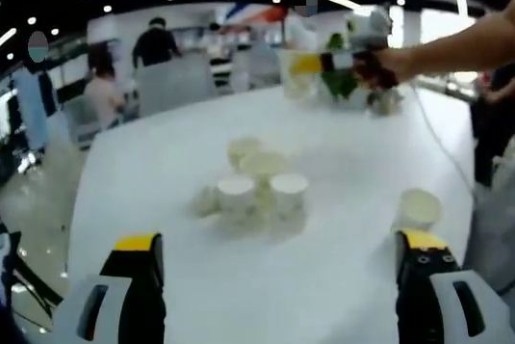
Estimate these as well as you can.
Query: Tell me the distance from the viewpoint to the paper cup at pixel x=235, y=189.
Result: Estimated at 27 cm.
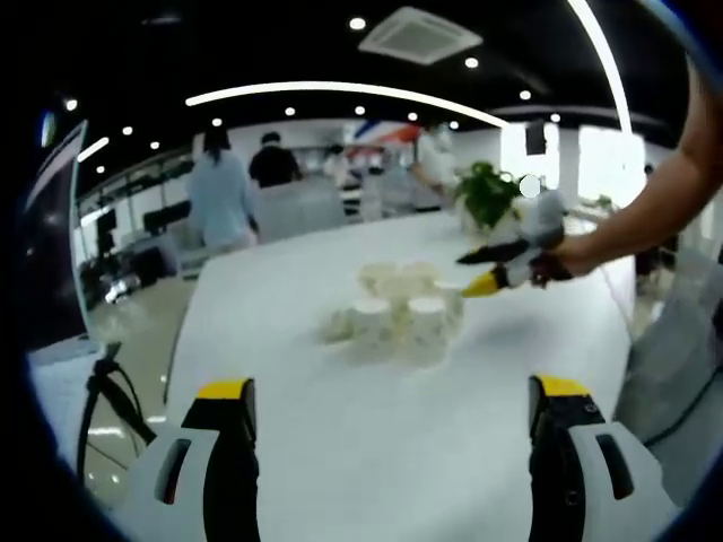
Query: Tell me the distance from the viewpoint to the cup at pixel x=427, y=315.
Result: Estimated at 29 cm.
